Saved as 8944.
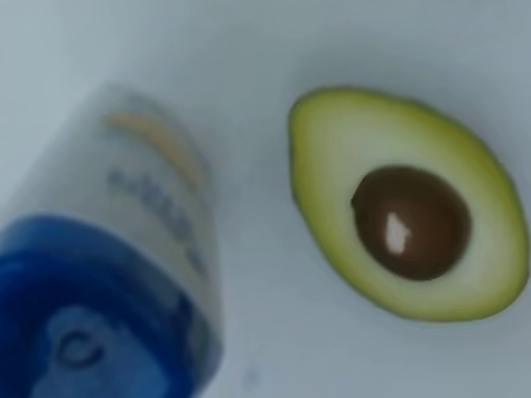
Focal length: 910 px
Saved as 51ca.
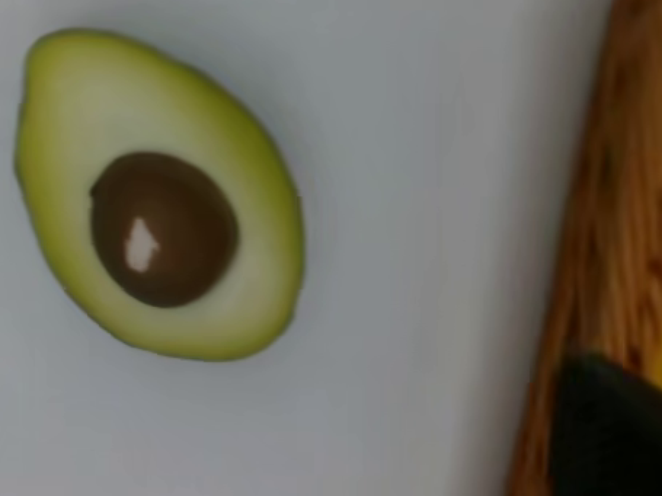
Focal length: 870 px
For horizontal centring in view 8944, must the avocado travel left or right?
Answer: left
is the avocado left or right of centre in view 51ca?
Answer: left
